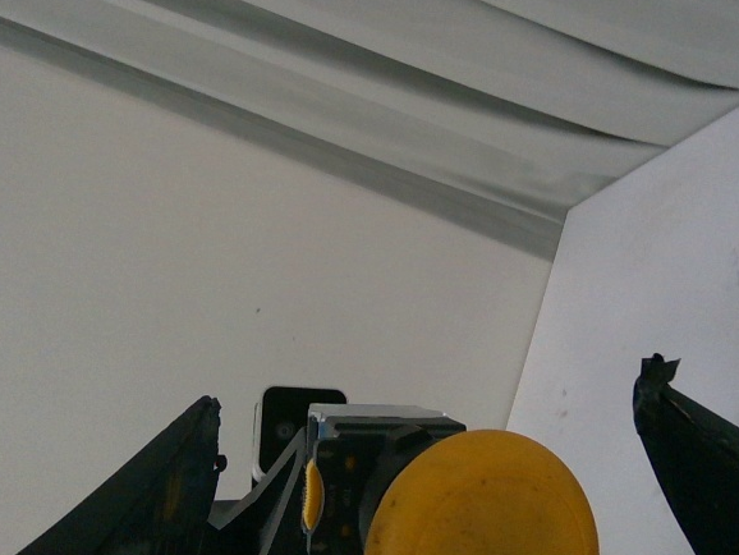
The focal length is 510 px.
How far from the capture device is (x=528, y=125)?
2.071ft

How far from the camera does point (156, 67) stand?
76.1 cm

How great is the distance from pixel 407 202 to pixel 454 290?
6.44 inches

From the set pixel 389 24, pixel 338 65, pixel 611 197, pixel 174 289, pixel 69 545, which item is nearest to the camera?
pixel 69 545

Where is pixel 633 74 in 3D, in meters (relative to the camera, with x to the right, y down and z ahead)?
(0.261, -0.201, 0.505)

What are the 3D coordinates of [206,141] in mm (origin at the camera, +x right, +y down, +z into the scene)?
(-259, -216, 807)

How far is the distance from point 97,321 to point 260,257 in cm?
26.1

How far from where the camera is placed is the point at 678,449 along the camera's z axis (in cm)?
8.6

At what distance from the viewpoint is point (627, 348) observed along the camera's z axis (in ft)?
1.879

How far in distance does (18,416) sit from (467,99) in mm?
765

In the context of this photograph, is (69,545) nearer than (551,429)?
Yes

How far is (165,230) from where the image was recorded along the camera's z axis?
2.572 ft

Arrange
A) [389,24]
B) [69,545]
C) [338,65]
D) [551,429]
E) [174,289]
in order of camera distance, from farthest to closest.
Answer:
[174,289]
[551,429]
[338,65]
[389,24]
[69,545]

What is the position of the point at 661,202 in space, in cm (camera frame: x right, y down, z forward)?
(34.5, -8.9, 60.2)

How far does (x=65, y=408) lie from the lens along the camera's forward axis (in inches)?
29.12

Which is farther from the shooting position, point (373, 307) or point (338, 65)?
point (373, 307)

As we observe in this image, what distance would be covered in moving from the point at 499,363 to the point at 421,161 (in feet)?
1.142

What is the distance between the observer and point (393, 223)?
831 millimetres

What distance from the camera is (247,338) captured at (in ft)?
2.558

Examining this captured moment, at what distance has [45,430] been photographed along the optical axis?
73.3cm

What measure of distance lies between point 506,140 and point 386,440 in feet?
2.088

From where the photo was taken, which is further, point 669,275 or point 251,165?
point 251,165

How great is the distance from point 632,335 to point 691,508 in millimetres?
544
